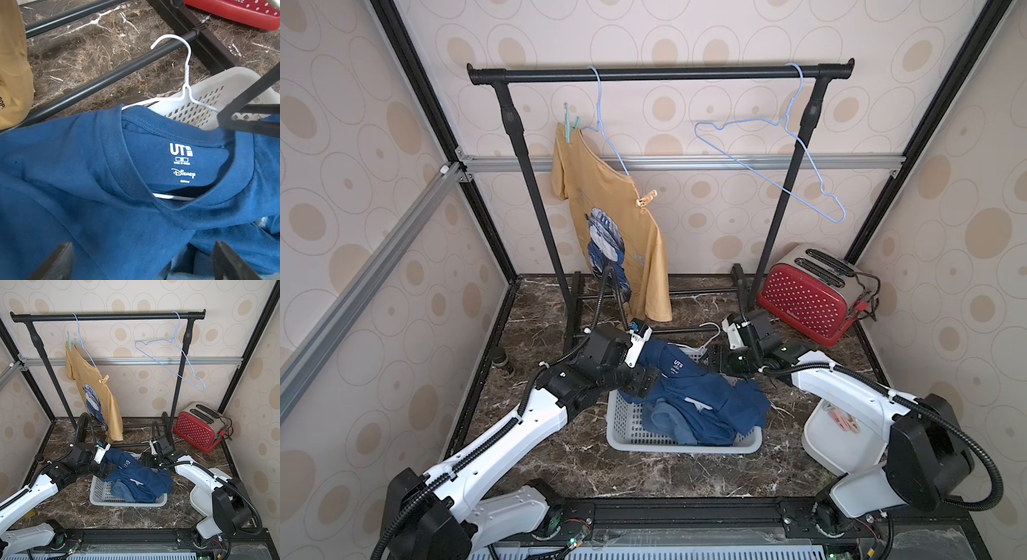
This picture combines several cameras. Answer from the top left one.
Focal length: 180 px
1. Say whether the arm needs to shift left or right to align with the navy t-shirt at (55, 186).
I'd say left.
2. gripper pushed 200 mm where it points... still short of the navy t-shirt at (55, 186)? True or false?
false
